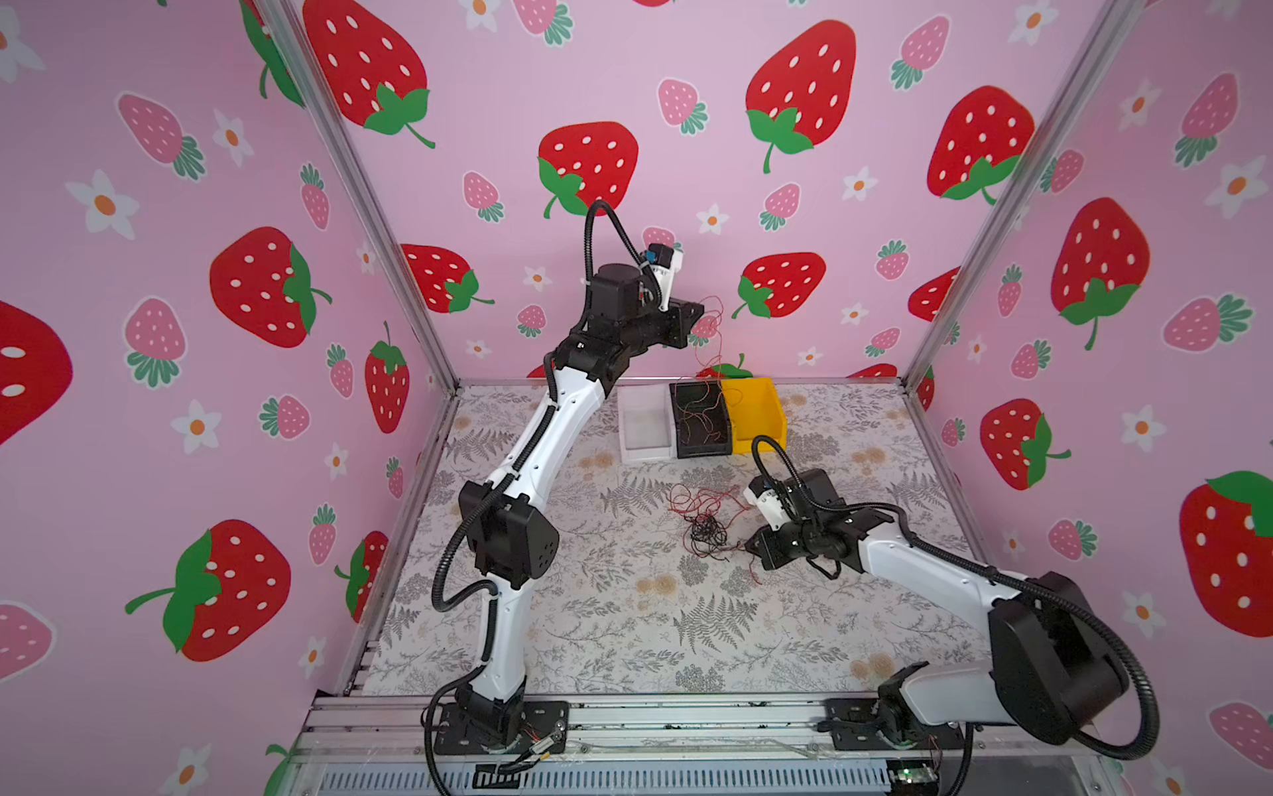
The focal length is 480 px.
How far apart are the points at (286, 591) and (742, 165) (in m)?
1.025
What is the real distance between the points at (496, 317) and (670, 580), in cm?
70.0
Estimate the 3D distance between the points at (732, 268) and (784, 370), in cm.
34.2
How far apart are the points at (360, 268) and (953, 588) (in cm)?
106.4
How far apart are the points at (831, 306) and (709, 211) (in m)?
0.370
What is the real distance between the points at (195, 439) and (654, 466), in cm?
74.0
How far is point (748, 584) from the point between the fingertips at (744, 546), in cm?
8.3
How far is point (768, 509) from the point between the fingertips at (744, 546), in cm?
10.5
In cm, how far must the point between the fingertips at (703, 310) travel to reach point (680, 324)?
10.7
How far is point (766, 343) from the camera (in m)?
1.188
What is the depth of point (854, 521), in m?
0.655
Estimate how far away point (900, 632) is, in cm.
84.7
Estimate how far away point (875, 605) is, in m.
0.879
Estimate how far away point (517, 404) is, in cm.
119.2
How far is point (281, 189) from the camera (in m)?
0.754
